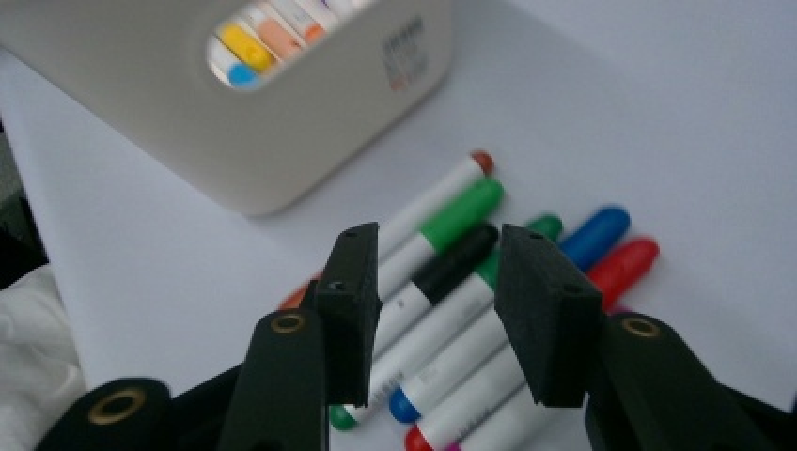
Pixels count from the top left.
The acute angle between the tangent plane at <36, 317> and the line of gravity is 86 deg.
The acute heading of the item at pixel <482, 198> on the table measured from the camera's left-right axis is 38 deg.
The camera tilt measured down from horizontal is 63 deg.
